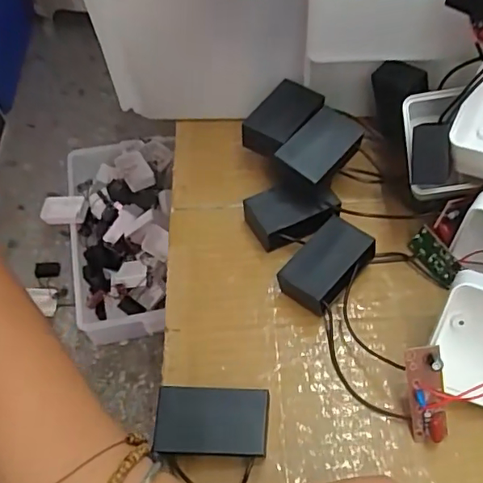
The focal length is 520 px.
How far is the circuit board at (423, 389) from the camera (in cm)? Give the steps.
Edge pixels: (423, 346), (431, 442)
True size ≈ 4.3 cm
Size in pixels = √((431 − 423)² + (442 − 346)²) = 96 px
Distance from the camera = focal length × true size ÷ size in pixels = 520 × 4.3 ÷ 96 = 23.3 cm
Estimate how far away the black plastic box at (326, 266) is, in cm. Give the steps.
Edge pixels: (357, 228), (294, 300)
True size ≈ 5.1 cm
Size in pixels = √((357 − 294)² + (300 − 228)²) = 96 px
Distance from the camera = focal length × true size ÷ size in pixels = 520 × 5.1 ÷ 96 = 27.6 cm
